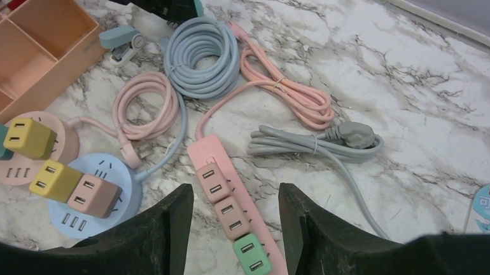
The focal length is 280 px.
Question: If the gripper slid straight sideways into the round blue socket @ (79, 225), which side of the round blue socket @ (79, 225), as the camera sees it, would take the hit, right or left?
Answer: right

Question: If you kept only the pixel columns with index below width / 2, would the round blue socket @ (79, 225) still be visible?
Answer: yes

